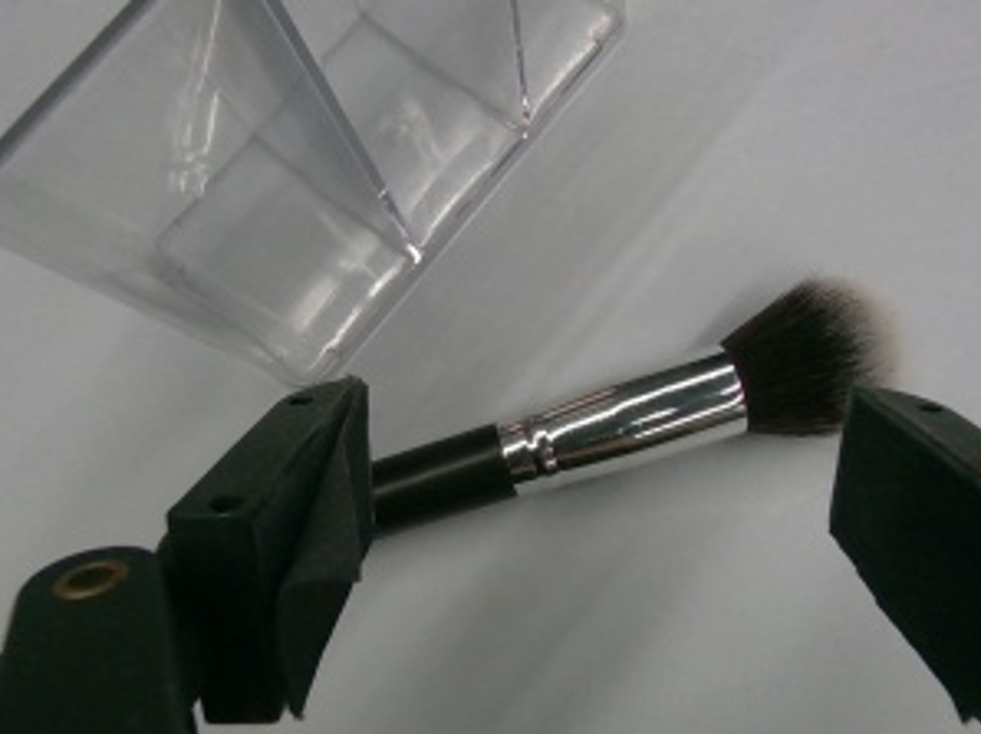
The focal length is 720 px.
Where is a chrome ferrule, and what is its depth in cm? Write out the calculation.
Pixel: (666, 413)
Endpoints: (509, 462), (741, 389)
Size in pixels = √((741 − 509)² + (462 − 389)²) = 243 px
Real size ≈ 5.0 cm
Distance = focal length × real size / size in pixels = 720 × 5.0 / 243 = 14.8 cm
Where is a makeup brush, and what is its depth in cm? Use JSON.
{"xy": [768, 386], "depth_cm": 14.7}
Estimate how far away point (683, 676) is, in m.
0.152
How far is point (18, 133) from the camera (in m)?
0.071
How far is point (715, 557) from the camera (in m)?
0.157
